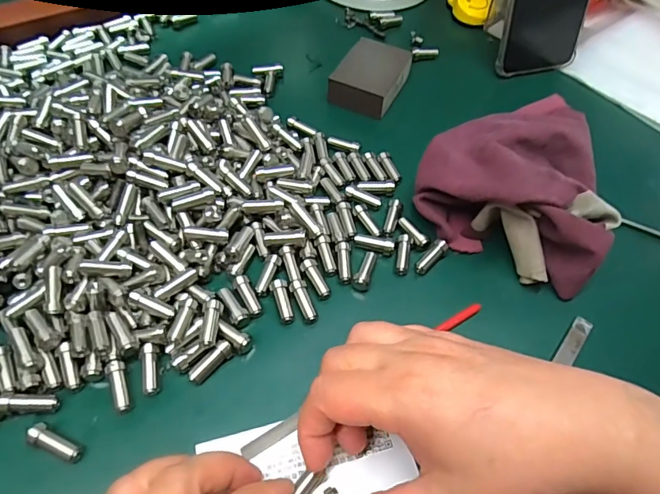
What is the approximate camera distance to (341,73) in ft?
1.251

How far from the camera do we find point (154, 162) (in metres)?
0.308

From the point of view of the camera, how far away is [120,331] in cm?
26.5

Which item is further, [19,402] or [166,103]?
[166,103]

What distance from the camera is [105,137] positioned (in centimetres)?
32.6

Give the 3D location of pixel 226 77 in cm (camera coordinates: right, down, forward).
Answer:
(-8.8, -14.4, 40.4)

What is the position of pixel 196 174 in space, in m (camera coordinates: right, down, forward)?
(-0.087, -0.047, 0.311)

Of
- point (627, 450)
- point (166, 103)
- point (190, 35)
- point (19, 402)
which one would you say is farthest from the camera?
point (190, 35)

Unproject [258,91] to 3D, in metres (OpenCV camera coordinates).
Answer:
(-0.059, -0.130, 0.393)

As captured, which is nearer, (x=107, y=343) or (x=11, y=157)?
(x=107, y=343)

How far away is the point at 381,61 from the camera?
39.2 cm

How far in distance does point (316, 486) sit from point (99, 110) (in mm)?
280

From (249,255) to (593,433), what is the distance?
208mm

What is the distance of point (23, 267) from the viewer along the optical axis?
0.915 ft

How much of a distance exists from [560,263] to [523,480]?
0.153 meters

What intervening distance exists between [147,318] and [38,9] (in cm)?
33.3

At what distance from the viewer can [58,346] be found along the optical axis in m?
0.264

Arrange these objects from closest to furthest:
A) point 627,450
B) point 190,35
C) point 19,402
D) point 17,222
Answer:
point 627,450 < point 19,402 < point 17,222 < point 190,35

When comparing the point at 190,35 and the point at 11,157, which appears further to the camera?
the point at 190,35

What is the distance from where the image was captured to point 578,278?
0.280 metres

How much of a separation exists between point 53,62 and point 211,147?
0.188m

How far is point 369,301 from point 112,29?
13.99 inches

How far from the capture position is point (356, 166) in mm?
349
